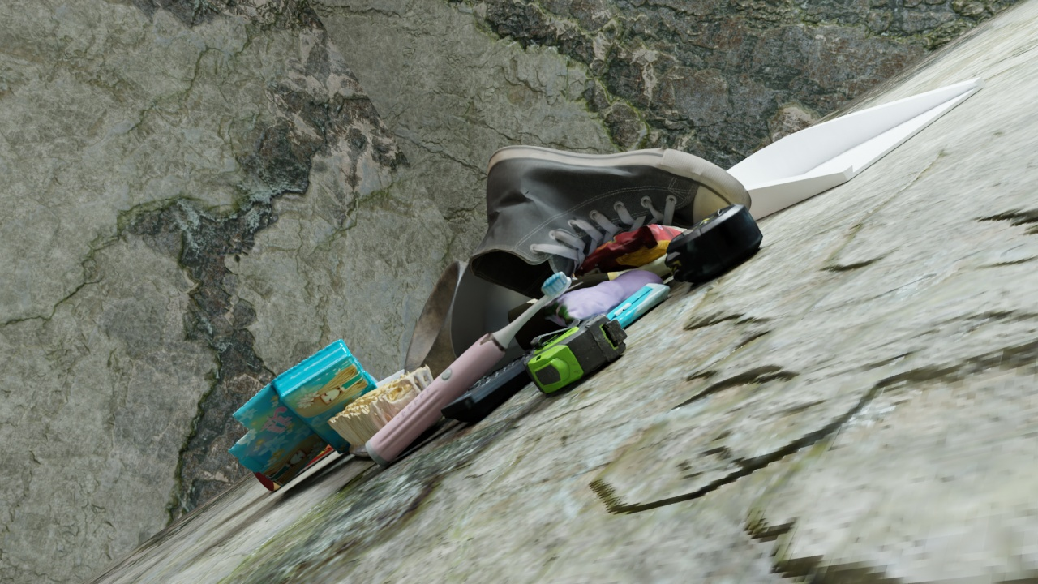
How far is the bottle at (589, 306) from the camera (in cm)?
70.4
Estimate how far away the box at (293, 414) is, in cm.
91.1
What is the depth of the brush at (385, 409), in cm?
76.9
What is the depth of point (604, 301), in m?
0.615
